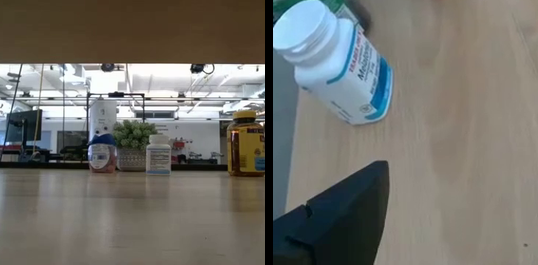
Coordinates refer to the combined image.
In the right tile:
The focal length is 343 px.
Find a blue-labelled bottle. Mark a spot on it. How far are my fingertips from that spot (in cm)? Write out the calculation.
Where the fingertips would meet: pixel (480, 173), depth ≈ 10.9 cm
Blue-labelled bottle: pixel (332, 60), depth ≈ 20.4 cm
Ahead = object depth - fingertip depth = 20.4 - 10.9 = 9.5 cm
Right of the fingertips ≈ -7.9 cm
Down from the fingertips ≈ -5.1 cm
Straight-line distance = √(ahead² + right² + down²) = √(9.5² + (-7.9)² + (-5.1)²) = 13.4 cm
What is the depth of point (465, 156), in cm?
20.9
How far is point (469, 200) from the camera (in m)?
0.194
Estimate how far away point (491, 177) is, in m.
0.196
